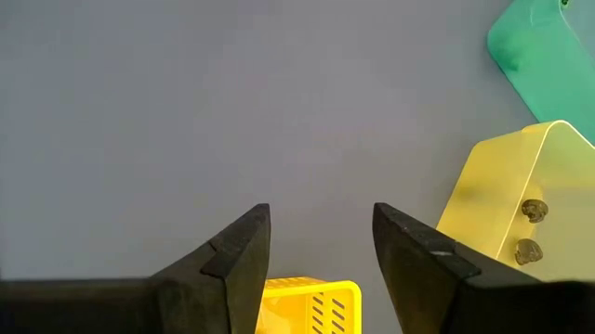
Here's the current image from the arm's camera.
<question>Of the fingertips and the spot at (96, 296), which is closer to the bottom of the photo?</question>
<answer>the spot at (96, 296)</answer>
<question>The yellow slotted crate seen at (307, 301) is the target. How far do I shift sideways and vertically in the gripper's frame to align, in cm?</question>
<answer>left 0.3 centimeters / down 11.8 centimeters</answer>
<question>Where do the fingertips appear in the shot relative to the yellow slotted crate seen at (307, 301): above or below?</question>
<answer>above</answer>
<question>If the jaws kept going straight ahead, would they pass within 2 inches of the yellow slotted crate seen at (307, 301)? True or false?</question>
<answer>false</answer>
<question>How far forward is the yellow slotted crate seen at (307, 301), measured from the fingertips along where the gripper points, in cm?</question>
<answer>~7.8 centimeters</answer>
